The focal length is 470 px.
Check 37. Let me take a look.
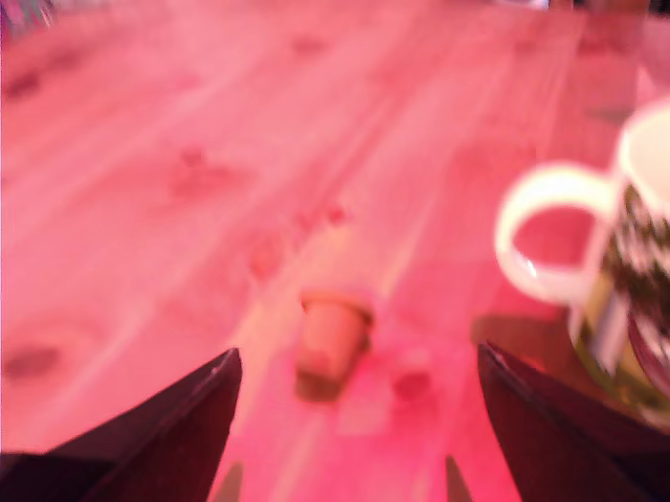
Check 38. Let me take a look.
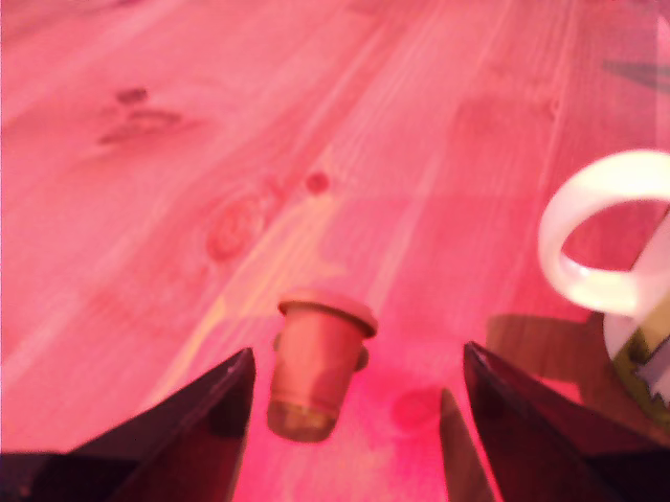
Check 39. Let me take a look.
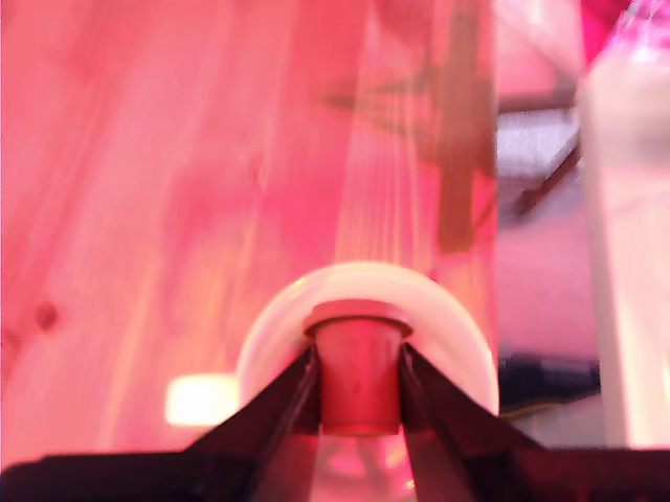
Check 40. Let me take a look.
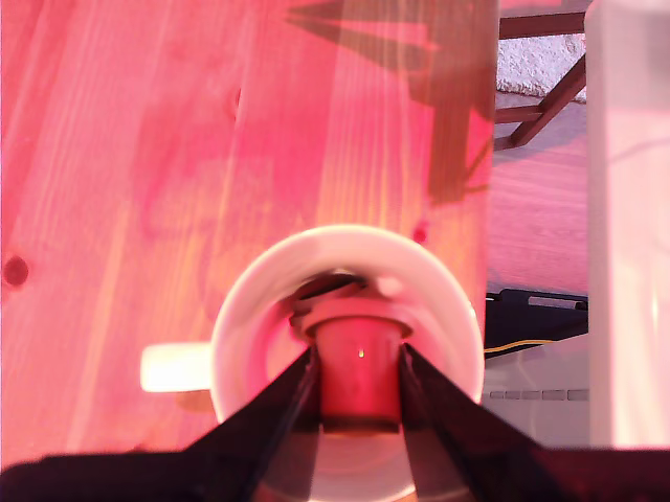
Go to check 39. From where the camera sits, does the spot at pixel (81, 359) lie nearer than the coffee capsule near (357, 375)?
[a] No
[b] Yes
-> a
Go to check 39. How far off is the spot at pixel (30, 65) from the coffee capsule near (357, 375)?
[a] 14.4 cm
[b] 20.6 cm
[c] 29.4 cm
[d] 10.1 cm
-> c
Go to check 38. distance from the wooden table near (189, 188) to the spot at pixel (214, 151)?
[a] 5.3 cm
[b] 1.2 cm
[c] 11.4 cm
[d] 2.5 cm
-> d
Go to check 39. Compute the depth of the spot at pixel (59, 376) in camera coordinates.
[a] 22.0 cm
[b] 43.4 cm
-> a
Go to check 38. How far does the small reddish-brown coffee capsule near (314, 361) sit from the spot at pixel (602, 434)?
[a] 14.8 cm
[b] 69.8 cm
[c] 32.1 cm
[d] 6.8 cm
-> d
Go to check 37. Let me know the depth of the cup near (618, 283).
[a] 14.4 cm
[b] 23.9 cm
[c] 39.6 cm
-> a
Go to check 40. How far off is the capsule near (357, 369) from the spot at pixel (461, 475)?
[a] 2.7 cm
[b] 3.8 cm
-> b
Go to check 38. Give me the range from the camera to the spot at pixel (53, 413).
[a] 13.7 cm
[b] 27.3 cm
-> a
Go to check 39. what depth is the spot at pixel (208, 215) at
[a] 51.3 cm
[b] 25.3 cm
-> b
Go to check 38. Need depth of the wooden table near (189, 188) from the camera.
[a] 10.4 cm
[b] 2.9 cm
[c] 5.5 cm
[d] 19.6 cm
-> d
